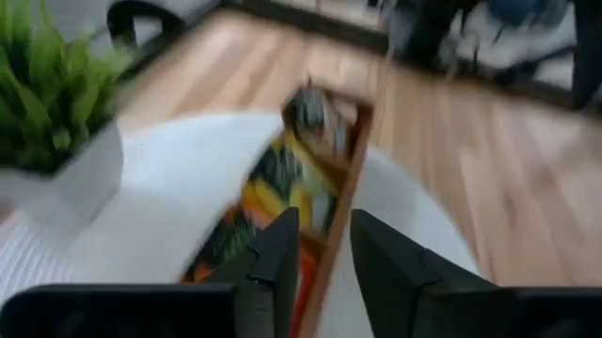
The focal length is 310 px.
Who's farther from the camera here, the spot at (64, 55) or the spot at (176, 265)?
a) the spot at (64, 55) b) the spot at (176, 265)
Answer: b) the spot at (176, 265)
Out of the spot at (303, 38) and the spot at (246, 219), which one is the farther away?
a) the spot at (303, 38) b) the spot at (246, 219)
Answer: a) the spot at (303, 38)
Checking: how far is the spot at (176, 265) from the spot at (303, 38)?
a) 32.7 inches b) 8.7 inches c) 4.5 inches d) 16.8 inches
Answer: d) 16.8 inches
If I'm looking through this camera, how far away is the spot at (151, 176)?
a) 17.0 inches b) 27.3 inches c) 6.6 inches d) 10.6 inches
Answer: d) 10.6 inches
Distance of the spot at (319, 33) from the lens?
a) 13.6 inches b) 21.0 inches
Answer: b) 21.0 inches
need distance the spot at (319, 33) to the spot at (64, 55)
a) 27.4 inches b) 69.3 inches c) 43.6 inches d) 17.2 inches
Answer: d) 17.2 inches
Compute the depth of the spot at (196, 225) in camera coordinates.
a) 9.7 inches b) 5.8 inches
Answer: a) 9.7 inches
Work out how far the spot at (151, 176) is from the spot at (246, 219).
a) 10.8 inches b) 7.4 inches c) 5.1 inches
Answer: c) 5.1 inches
